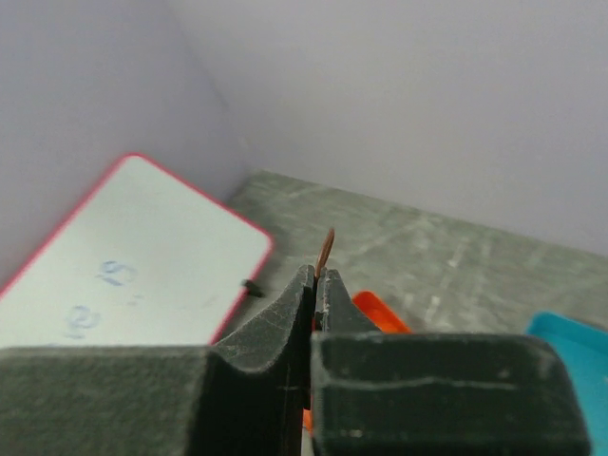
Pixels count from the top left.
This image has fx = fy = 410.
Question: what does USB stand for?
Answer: Universal Serial Bus

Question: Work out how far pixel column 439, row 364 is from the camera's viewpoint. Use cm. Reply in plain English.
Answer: Estimated at 3.1 centimeters.

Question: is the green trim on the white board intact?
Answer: The trim is red or pink, not green.

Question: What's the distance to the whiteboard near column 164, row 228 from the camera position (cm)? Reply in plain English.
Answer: 71.1 centimeters, roughly.

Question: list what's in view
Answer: A white board with a red edge, an orange object, a teal object, a small dark item by the board, a thin brown tip between the jaws, and the dark gripper itself.

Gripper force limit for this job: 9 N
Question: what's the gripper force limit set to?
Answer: 9 N

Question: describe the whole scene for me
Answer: A dark gripper points at a mottled grey surface with plain pale walls behind it. A white panel with faint marks sits on the left, an orange item is partly hidden behind the jaws, and something teal is at the right edge. The picture is a bit blurry.

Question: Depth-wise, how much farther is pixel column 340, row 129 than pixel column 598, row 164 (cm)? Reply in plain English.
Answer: 23.4 centimeters.

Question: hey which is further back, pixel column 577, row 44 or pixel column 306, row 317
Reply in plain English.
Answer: It's pixel column 577, row 44.

